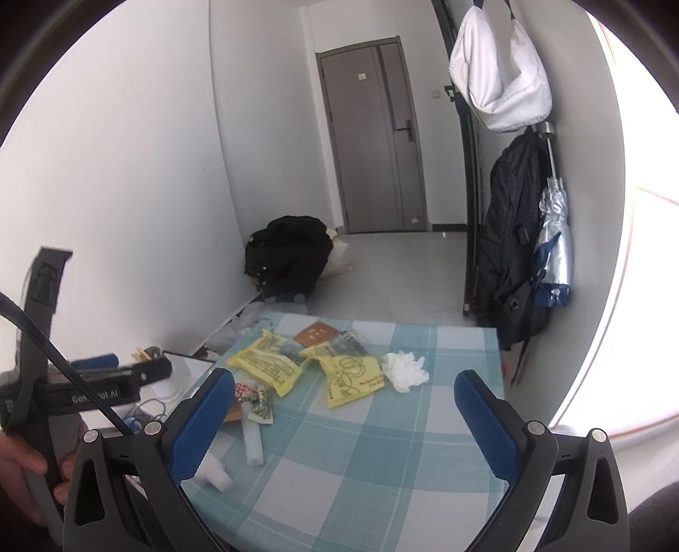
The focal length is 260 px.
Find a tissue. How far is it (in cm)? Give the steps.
Position in the image: (404, 369)
Edges: (387, 378), (424, 358)
Apparent span = √((424 - 387)² + (378 - 358)²) = 42 px
Actual span ≈ 5.3 cm
Depth = focal length × actual span / apparent span = 260 × 5.3 / 42 = 32.8 cm
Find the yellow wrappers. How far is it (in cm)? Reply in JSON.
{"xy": [352, 378], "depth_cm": 31.8}
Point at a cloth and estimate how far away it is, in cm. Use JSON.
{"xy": [382, 467], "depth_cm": 22.3}
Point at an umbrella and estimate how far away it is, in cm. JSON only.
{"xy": [552, 250], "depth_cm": 33.0}
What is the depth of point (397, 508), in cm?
17.8
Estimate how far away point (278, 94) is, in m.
1.50
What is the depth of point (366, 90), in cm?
189.7
